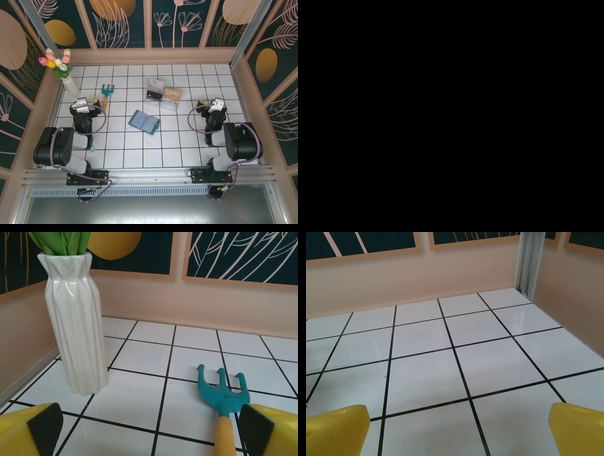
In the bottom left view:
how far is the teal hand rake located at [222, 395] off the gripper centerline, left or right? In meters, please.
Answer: It comes to 0.10 meters to the right.
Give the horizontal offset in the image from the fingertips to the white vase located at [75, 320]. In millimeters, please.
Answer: 82 millimeters to the left, approximately.
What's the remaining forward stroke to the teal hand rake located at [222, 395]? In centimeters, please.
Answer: 12 centimeters.
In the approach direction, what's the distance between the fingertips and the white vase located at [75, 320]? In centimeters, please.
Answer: 12 centimeters.
